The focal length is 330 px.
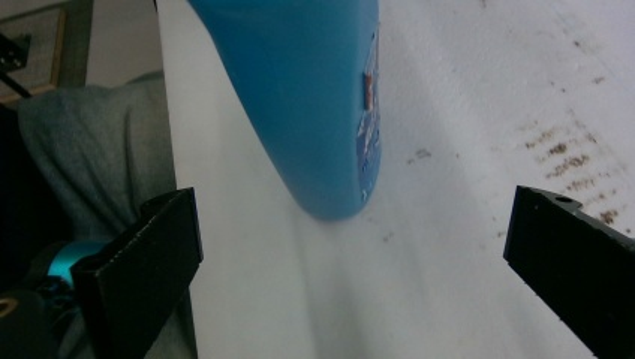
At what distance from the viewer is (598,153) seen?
0.193 meters

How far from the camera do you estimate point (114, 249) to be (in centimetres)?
6.5

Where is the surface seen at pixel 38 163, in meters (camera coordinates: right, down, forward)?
(-0.251, -0.015, 0.291)

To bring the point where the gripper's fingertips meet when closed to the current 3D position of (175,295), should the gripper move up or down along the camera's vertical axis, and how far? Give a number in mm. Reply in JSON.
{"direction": "down", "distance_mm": 21}

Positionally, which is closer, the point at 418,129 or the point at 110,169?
the point at 418,129

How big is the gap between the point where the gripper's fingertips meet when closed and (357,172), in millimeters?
50

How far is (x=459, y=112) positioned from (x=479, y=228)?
0.078 m

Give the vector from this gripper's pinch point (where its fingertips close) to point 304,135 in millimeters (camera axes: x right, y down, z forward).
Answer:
(-13, -25, 10)

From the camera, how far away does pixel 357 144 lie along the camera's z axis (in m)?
0.140

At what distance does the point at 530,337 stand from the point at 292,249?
132 mm

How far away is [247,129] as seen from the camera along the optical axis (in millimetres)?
232

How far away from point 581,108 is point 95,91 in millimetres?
426

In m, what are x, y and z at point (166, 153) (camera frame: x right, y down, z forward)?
(-0.145, -0.026, 0.314)

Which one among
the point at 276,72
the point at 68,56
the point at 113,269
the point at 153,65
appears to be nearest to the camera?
the point at 113,269

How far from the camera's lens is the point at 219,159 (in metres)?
0.226

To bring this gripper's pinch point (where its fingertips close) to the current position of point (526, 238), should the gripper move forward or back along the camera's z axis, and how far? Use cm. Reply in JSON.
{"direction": "back", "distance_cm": 2.2}

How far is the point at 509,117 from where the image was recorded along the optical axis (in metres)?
0.210

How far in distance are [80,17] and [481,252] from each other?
1979 millimetres

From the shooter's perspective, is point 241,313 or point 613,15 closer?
point 241,313

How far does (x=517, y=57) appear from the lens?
226 mm

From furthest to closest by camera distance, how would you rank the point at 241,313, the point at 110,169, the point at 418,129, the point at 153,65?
the point at 153,65 > the point at 110,169 > the point at 418,129 > the point at 241,313

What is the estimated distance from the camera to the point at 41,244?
0.255 meters

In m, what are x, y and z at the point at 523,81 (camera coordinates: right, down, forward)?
(0.140, -0.067, 0.218)

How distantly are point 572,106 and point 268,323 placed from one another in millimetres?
231

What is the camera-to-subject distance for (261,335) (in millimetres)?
179

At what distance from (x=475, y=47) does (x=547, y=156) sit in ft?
0.308
